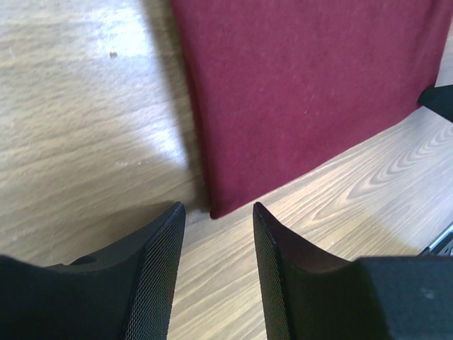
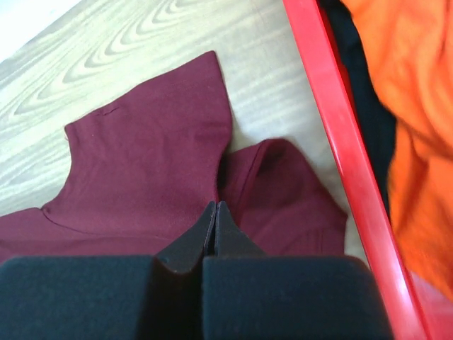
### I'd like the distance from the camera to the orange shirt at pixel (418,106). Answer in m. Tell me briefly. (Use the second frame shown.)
Close to 0.139 m.

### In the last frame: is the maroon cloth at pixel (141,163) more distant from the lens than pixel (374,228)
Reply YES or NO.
YES

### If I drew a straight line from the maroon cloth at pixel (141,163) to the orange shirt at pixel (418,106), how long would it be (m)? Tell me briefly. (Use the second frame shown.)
Close to 0.219 m.

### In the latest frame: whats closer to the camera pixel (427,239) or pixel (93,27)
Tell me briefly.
Pixel (427,239) is the nearer one.

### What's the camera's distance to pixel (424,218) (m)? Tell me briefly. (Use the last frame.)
I'd say 0.146 m.

